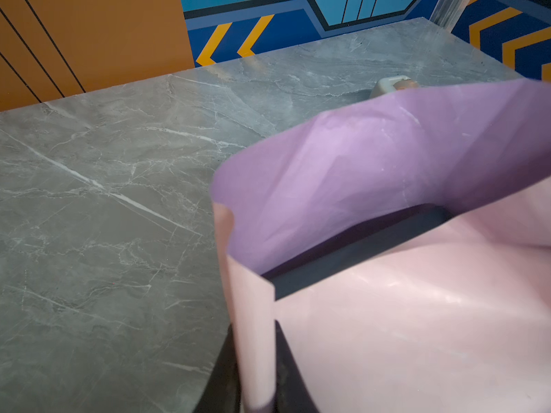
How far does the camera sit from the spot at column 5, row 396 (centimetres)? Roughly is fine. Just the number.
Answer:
17
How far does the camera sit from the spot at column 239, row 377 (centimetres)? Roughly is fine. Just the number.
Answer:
7
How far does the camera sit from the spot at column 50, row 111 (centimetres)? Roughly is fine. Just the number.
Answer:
34
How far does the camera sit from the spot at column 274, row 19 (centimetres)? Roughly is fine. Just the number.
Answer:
44
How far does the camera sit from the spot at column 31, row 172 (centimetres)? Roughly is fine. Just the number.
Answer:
28
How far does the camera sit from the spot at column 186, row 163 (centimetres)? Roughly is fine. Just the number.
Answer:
31
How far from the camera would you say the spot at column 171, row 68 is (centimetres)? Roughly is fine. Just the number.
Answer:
42
